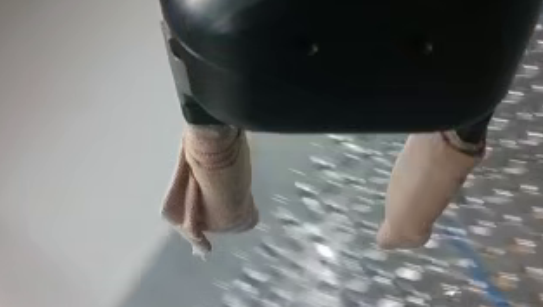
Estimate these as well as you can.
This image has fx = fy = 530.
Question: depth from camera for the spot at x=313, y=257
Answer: 28.6 cm

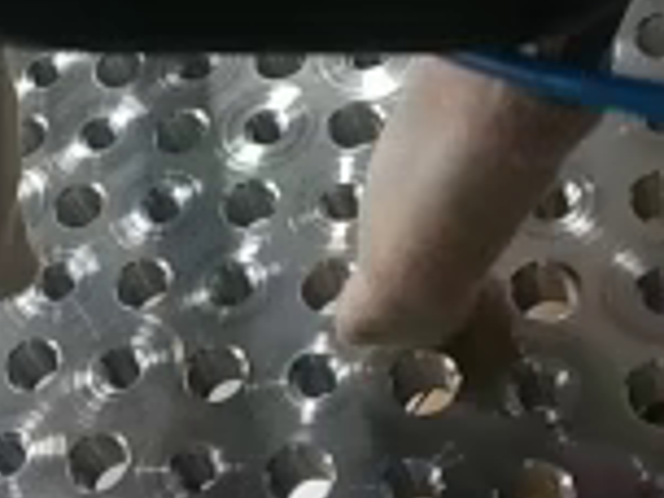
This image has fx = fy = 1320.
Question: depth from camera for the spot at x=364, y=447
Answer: 17.1 cm

